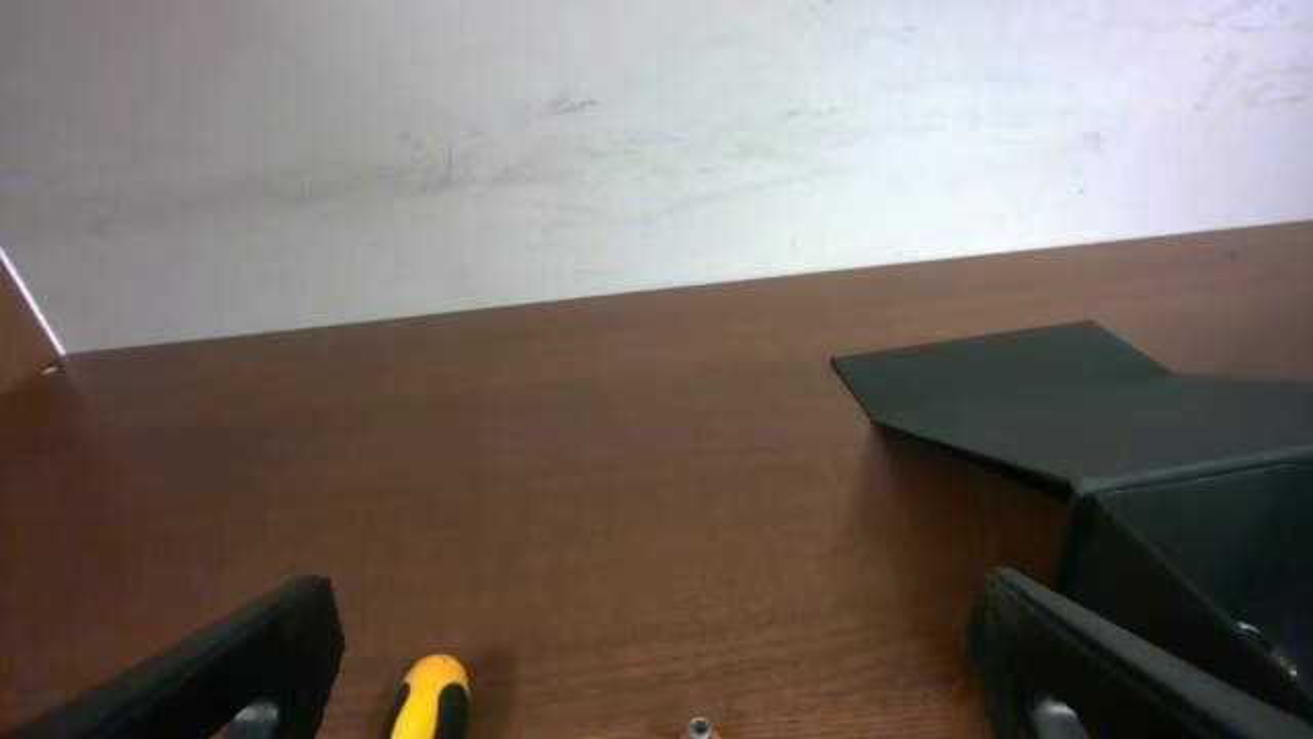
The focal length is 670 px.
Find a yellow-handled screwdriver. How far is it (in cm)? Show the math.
Pixel: (431, 709)
Endpoints: (399, 696), (468, 696)
Span in pixels = 468 - 399 = 69 px
Real span ≈ 2.5 cm
Depth = focal length * real span / span in pixels = 670 * 2.5 / 69 = 24.3 cm
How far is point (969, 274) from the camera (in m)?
0.612
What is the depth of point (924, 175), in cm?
60.5
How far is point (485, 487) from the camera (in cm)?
39.7
